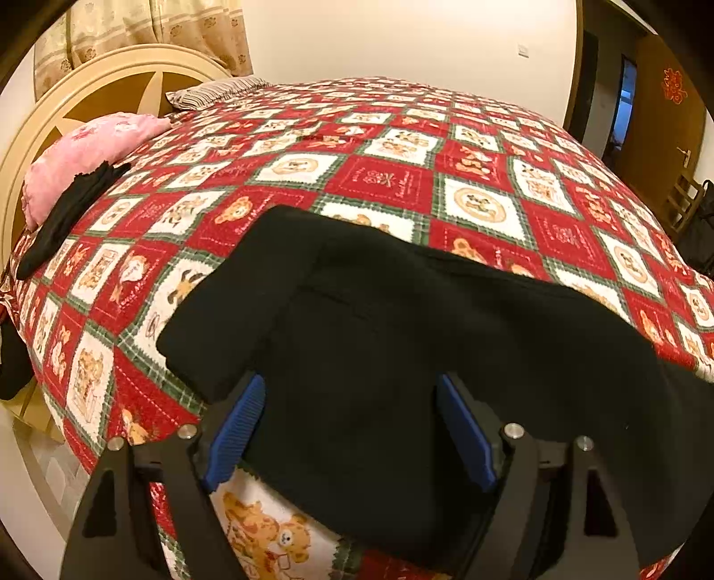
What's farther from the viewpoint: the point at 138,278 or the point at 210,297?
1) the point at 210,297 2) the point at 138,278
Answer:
2
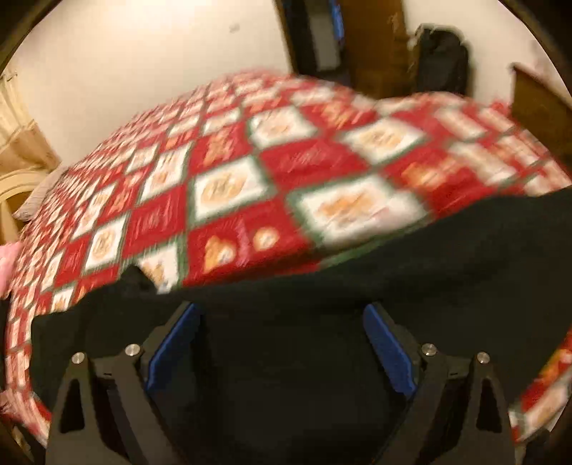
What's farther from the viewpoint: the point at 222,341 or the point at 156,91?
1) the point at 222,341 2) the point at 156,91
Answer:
2
